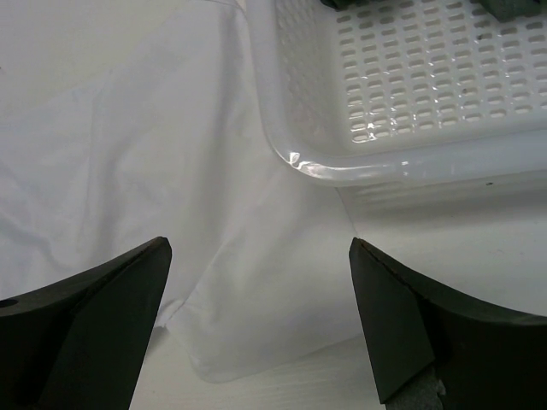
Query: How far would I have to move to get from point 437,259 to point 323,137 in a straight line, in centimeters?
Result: 11.8 cm
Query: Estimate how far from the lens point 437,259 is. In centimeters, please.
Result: 23.6 cm
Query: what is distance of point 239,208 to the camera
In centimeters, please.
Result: 27.0 cm
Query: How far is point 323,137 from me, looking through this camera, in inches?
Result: 8.8 in
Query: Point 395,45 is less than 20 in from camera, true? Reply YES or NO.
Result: YES
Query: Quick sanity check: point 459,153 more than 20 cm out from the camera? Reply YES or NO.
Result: NO
